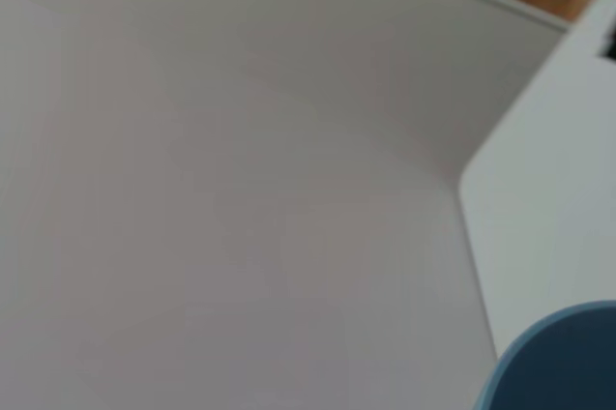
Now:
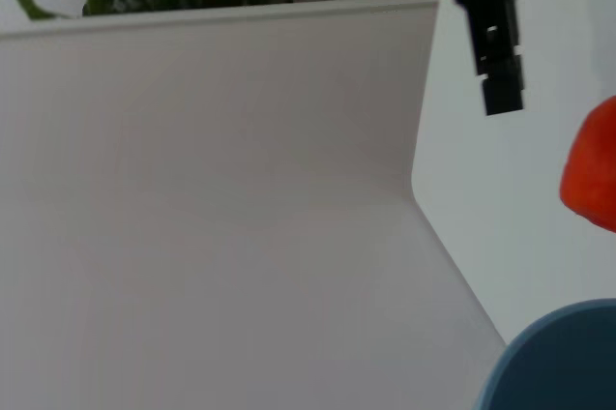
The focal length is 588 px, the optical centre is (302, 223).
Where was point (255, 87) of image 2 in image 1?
[344, 18]
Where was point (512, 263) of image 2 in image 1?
[547, 288]
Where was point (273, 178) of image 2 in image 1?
[332, 111]
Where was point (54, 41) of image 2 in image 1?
out of view
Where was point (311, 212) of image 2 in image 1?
[359, 159]
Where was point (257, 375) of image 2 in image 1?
[258, 287]
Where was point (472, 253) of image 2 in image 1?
[504, 264]
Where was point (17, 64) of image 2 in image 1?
out of view
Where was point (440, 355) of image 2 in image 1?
[435, 344]
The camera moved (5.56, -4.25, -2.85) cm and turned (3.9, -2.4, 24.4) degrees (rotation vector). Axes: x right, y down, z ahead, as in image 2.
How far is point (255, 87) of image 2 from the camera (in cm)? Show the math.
Same point in image 1: (344, 18)
Lens distortion: small
Without the rotation = (344, 18) rotated by (-3.9, 2.4, -24.4) degrees = (288, 56)
Disparity in x = 288 - 255 = 33 px
Pixels from centre = 288 - 302 = -14 px
Depth = (focal length * move right - pixels from centre * move ahead) / disparity = (588 * 5.56 - (-14) * (-2.85)) / 33 = (3269.28 - 39.9) / 33 = 3229.38 / 33 = 97.9 cm
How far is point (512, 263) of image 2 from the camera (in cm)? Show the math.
Same point in image 1: (547, 288)
Lens distortion: small
Without the rotation = (547, 288) rotated by (-3.9, 2.4, -24.4) degrees = (590, 214)
Disparity in x = 590 - 512 = 78 px
Pixels from centre = 590 - 302 = 288 px
Depth = (focal length * move right - pixels from centre * move ahead) / disparity = (588 * 5.56 - 288 * (-2.85)) / 78 = (3269.28 - (-820.8)) / 78 = 4090.08 / 78 = 52.4 cm
